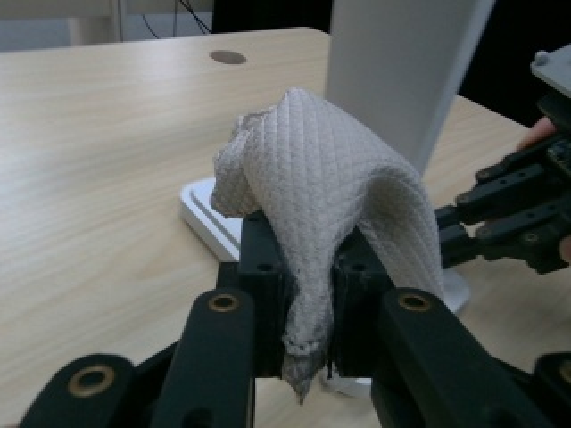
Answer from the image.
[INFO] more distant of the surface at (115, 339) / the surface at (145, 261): surface at (145, 261)
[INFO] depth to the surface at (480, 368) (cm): 5.6
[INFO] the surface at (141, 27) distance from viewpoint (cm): 213.7
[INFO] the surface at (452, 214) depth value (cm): 24.5
